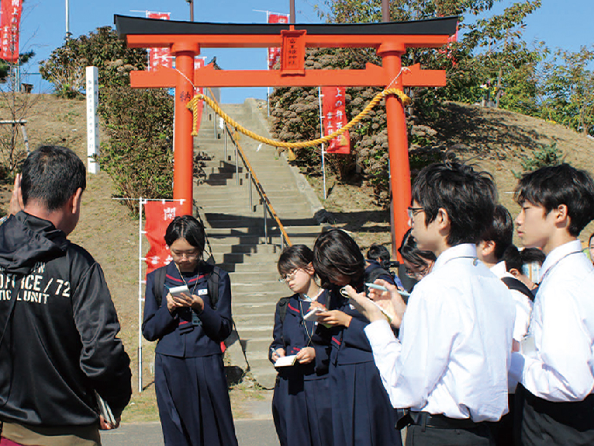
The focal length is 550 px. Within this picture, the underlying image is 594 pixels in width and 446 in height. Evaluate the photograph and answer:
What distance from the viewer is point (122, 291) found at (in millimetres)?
8902

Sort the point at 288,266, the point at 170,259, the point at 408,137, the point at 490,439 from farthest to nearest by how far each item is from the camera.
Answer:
the point at 408,137
the point at 170,259
the point at 288,266
the point at 490,439

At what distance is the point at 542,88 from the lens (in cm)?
2600

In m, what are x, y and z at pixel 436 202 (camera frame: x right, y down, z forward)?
(0.54, -0.08, 2.15)

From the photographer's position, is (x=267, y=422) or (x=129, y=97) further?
(x=129, y=97)

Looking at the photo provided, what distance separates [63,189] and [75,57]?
17702 millimetres

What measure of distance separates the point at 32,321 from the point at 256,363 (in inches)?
223

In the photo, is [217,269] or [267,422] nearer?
[217,269]

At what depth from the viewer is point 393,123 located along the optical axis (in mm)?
9087

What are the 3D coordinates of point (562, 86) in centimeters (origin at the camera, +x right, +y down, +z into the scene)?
(1150, -591, 2453)

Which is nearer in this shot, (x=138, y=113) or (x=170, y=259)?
(x=170, y=259)

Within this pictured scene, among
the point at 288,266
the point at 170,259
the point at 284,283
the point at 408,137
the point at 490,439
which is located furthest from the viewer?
the point at 408,137

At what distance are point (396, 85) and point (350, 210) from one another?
5.00 meters

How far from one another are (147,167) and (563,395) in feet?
30.4

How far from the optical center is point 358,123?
14124 millimetres

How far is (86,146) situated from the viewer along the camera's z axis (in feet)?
46.2

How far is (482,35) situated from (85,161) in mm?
10362

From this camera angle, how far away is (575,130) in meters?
24.8

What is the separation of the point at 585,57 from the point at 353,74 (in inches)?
674

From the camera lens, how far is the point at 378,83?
905cm

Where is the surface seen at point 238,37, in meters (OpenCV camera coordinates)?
(-0.89, -2.80, 8.31)

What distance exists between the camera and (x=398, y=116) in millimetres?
9083

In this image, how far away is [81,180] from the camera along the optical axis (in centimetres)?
227
